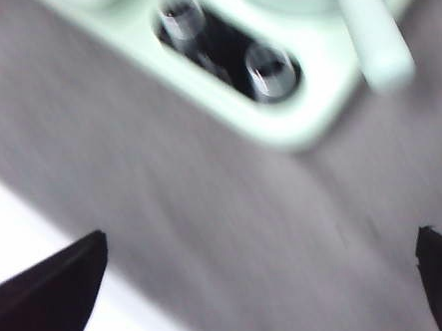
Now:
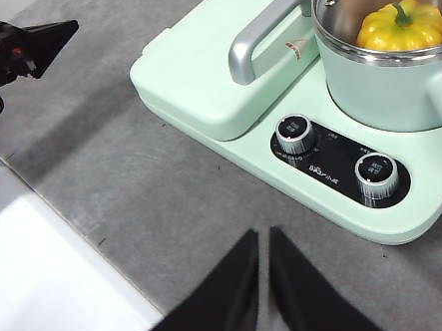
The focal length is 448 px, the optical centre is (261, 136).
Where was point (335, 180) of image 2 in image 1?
[228, 77]
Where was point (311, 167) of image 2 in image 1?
[200, 56]
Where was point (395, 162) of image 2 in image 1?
[290, 59]
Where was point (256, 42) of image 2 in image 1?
out of view
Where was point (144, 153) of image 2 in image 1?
out of view
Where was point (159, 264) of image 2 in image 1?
[29, 159]
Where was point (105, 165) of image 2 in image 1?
out of view
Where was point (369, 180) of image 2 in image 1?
[263, 80]
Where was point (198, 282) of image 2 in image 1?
[76, 178]
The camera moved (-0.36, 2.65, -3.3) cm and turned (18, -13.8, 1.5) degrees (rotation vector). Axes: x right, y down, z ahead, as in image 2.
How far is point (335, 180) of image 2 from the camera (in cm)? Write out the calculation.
Same point in image 1: (228, 77)
Lens distortion: small
With the camera's turn undone = (228, 77) rotated by (-18, 13.8, -1.5) degrees = (338, 219)
Disparity in y = 219 − 180 = 39 px
Pixels from centre = 219 − 136 = 83 px
Depth = (focal length × move down − pixels from centre × move ahead) / disparity = (448 × 2.65 − 83 × (-3.3)) / 39 = (1187.2 − (-273.9)) / 39 = 1461.1 / 39 = 37.5 cm
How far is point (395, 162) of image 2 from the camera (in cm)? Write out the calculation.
Same point in image 1: (290, 59)
Lens distortion: small
With the camera's turn undone = (290, 59) rotated by (-18, 13.8, -1.5) degrees = (403, 199)
Disparity in y = 199 − 162 = 37 px
Pixels from centre = 199 − 136 = 63 px
Depth = (focal length × move down − pixels from centre × move ahead) / disparity = (448 × 2.65 − 63 × (-3.3)) / 37 = (1187.2 − (-207.9)) / 37 = 1395.1 / 37 = 37.7 cm
